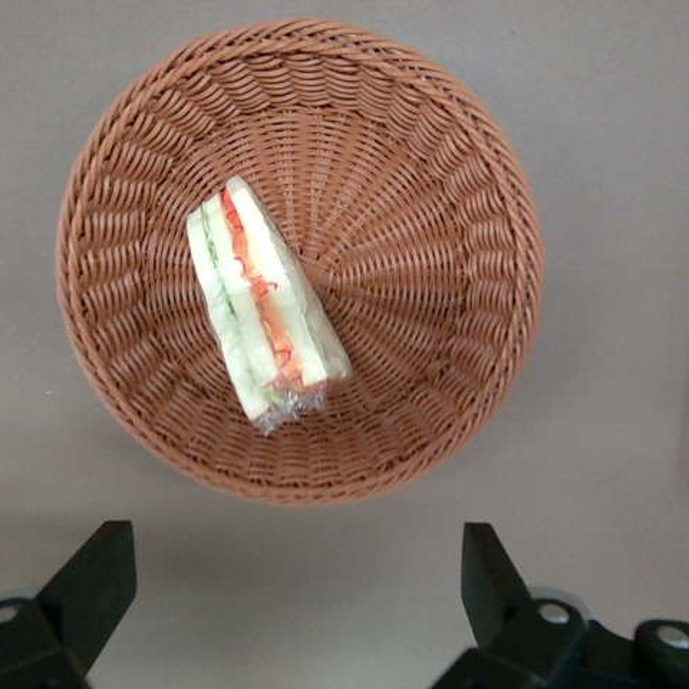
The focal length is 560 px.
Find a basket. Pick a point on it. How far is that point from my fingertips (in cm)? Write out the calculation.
Where the fingertips would meet: pixel (302, 530), depth ≈ 16.3 cm
Basket: pixel (389, 180), depth ≈ 35.5 cm
Ahead = object depth - fingertip depth = 35.5 - 16.3 = 19.2 cm
Right of the fingertips ≈ 4.1 cm
Down from the fingertips ≈ -16.2 cm
Straight-line distance = √(ahead² + right² + down²) = √(19.2² + 4.1² + (-16.2)²) = 25.5 cm
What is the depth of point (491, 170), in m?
0.313
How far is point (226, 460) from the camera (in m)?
0.379
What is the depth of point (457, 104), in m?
0.302
